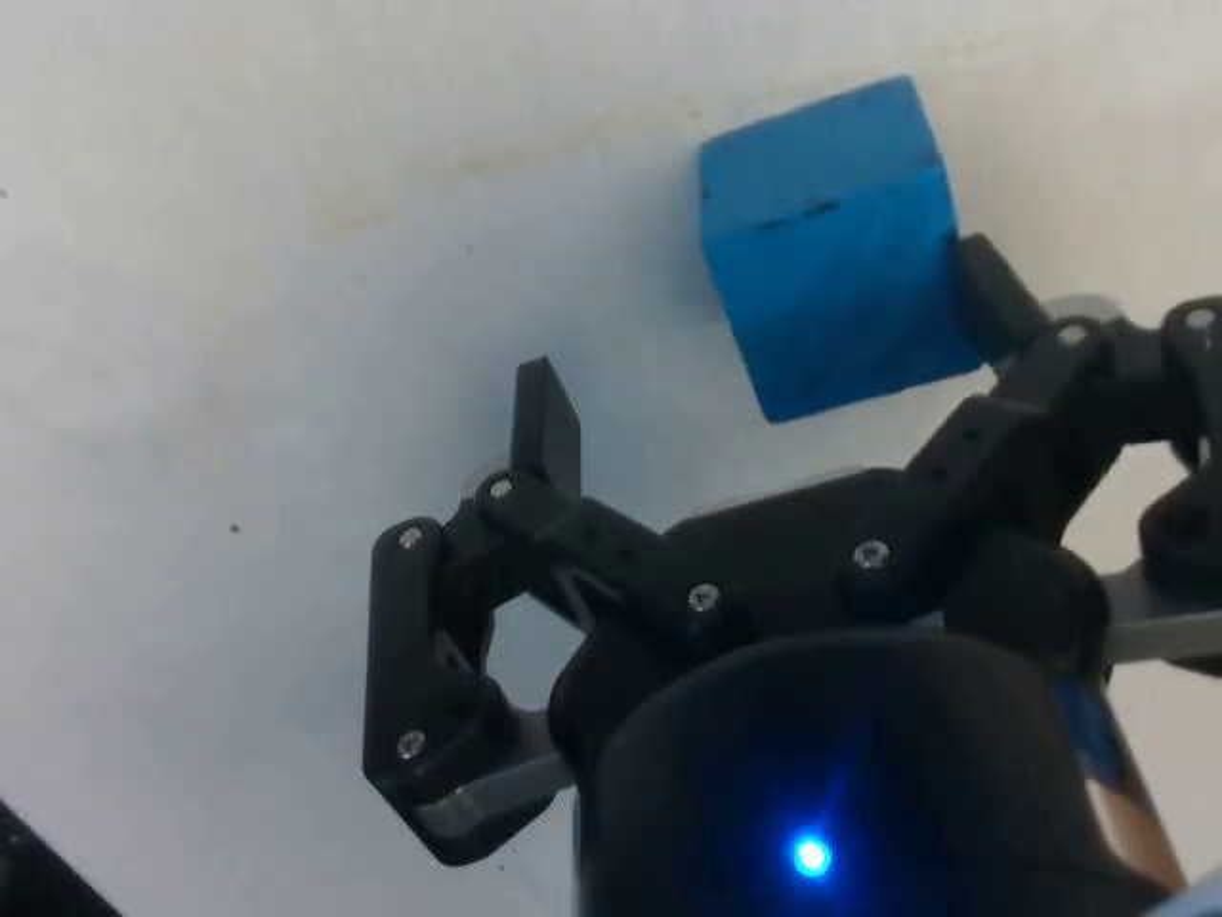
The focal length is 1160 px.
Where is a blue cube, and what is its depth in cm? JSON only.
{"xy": [829, 243], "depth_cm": 22.3}
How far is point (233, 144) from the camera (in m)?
0.283
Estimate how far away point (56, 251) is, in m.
0.304
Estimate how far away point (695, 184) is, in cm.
28.0
